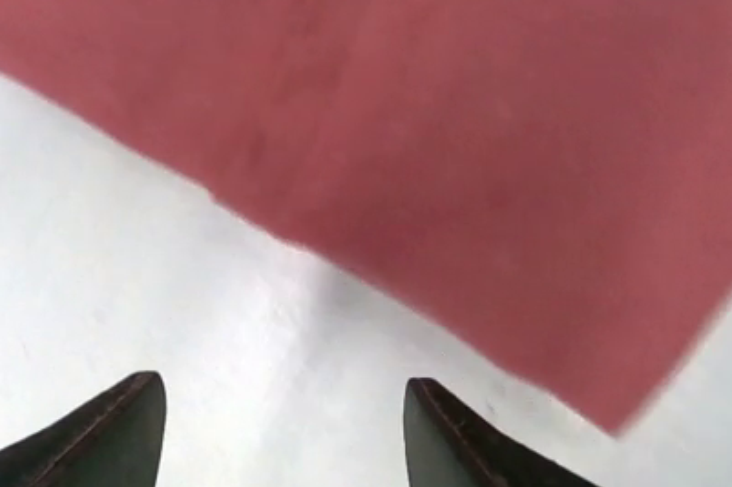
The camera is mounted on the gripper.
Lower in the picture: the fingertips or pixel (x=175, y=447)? pixel (x=175, y=447)
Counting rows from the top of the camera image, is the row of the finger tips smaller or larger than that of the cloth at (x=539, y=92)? larger
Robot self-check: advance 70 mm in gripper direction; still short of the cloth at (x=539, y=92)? yes
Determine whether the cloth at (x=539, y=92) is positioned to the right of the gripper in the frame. yes
